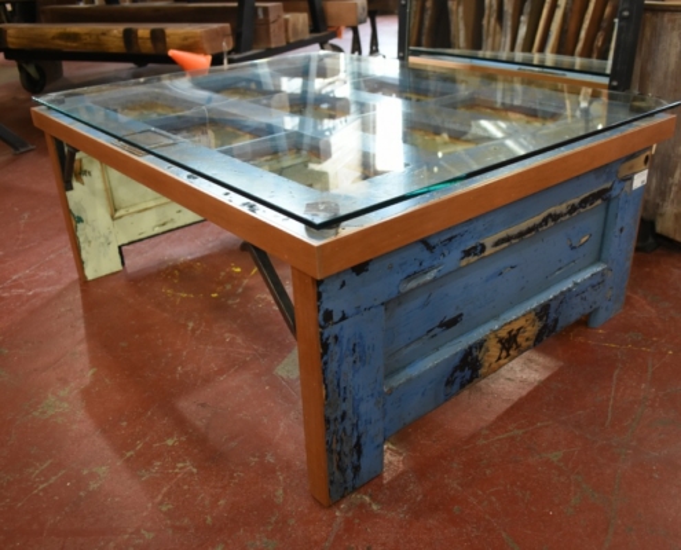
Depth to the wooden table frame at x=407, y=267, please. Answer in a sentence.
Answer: In this image, the depth of the wooden table frame at x=407, y=267 is roughly 2.25 m.
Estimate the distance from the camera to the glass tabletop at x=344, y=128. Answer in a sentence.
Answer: The distance from the camera to the glass tabletop at x=344, y=128 is 2.63 m.
